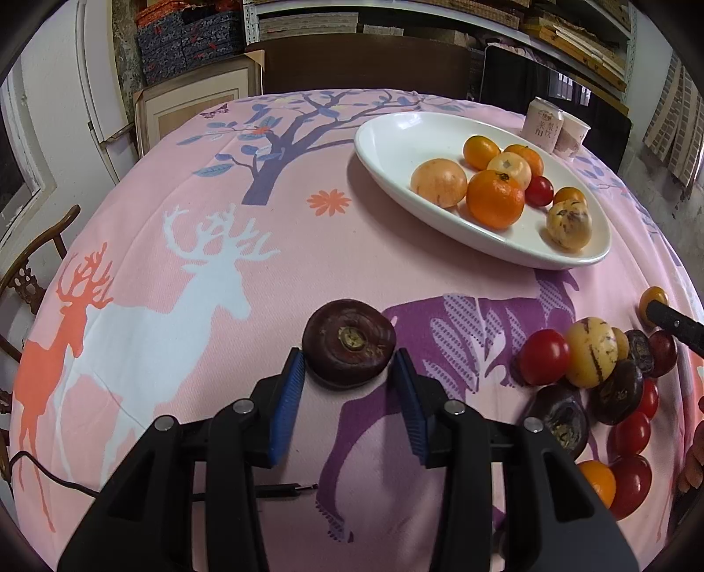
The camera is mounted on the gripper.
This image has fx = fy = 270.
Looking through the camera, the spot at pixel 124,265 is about 15 cm away.
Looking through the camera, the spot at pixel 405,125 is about 26 cm away.
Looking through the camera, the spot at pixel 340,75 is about 80 cm away.
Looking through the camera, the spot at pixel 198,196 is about 21 cm away.
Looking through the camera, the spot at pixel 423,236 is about 18 cm away.
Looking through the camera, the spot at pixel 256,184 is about 22 cm away.
